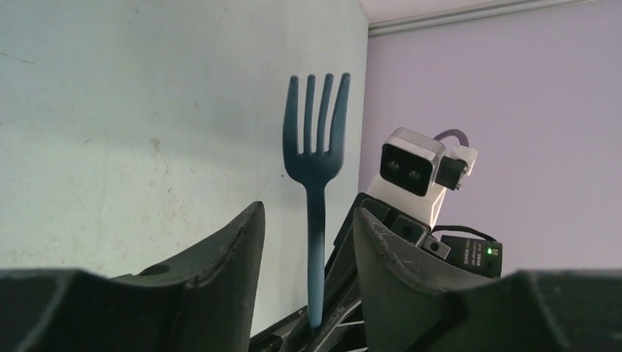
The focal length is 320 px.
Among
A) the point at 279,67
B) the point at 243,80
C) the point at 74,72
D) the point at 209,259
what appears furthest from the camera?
the point at 279,67

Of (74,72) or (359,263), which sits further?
(74,72)

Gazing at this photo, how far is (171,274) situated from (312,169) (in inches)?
2.74

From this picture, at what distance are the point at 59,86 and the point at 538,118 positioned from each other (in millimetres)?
852

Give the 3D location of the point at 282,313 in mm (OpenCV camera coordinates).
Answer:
(-53, 238, 549)

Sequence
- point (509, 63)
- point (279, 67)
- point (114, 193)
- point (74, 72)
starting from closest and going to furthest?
point (74, 72) < point (114, 193) < point (279, 67) < point (509, 63)

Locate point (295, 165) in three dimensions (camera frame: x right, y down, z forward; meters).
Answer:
(-0.007, -0.005, 0.128)

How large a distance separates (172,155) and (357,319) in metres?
0.253

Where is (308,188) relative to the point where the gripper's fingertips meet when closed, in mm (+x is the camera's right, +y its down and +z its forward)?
(0, -13, -20)

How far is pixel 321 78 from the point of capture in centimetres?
64.0

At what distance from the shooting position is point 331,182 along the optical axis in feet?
2.320

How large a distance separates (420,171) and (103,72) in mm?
280

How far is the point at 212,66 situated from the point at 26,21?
0.179 m

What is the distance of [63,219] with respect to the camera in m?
0.252

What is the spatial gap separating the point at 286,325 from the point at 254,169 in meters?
0.296

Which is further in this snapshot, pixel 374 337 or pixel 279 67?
pixel 279 67

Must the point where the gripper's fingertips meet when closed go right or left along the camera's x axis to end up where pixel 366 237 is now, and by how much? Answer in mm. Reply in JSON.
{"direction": "right", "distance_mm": 21}

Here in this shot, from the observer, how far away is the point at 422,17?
82.3cm

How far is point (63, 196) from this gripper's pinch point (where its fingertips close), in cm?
22.4

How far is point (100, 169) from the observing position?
276mm

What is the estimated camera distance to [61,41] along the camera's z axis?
0.246 meters

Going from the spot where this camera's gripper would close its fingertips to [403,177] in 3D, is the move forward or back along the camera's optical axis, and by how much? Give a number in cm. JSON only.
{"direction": "forward", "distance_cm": 9.3}

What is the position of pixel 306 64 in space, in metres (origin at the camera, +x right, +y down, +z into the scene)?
(-0.012, -0.210, 0.583)

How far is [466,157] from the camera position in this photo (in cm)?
23.7

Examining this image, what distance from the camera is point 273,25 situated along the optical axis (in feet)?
1.607

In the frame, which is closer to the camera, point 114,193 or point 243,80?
point 114,193

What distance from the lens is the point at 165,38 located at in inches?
12.80
